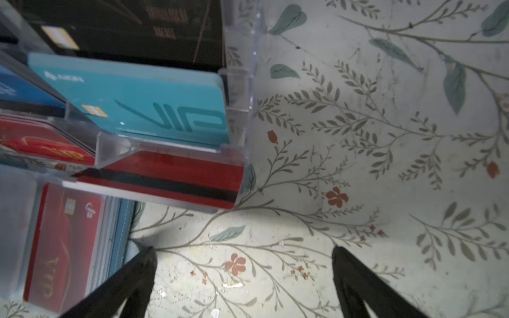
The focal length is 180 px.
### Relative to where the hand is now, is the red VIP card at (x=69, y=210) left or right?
left

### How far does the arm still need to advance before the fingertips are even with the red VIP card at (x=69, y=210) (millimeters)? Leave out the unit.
43

